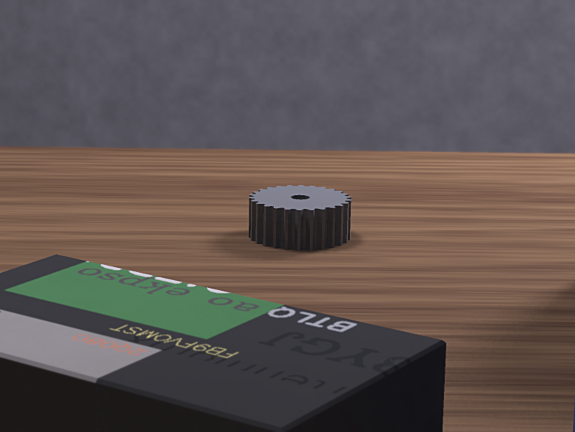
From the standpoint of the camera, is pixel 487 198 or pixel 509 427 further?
pixel 487 198

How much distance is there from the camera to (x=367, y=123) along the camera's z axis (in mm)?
3609

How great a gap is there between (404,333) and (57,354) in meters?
0.081

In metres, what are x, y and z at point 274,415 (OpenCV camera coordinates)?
(-0.003, 0.041, 0.347)

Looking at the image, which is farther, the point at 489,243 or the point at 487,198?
the point at 487,198

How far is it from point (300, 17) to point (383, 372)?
10.673 ft

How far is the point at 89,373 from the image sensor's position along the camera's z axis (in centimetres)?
36.9

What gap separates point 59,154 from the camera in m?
0.918

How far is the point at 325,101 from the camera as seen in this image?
11.890ft

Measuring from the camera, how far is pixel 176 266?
718 mm

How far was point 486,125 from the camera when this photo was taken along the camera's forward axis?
3.537 meters

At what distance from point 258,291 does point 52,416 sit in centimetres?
31.3

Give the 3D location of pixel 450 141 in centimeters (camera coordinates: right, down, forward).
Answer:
(34.2, -15.6, 356.7)

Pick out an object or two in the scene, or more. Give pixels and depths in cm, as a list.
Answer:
- gear (300, 217): 74.0 cm

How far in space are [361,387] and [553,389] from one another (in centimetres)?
23.3

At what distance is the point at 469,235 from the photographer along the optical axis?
773 millimetres

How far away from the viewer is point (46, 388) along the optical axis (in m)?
0.374
